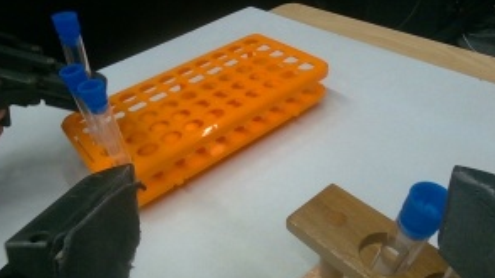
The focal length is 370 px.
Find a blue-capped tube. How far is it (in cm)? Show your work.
Position in the image: (105, 132)
Opposite edges: (90, 127), (115, 119)
Size in the image = sqrt((115 - 90)**2 + (127 - 119)**2) = 26 px
Real size ~ 1.9 cm
Depth = focal length * real size / size in the image = 370 * 1.9 / 26 = 27.0 cm
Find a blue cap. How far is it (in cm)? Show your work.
Position in the image: (425, 203)
Opposite edges: (411, 238), (433, 184)
Size in the image = sqrt((433 - 411)**2 + (238 - 184)**2) = 58 px
Real size ~ 2.2 cm
Depth = focal length * real size / size in the image = 370 * 2.2 / 58 = 14.0 cm
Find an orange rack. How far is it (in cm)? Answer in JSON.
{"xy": [201, 110], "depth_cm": 33.7}
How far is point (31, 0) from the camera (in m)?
0.90
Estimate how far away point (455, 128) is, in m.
0.34
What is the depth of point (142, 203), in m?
0.30
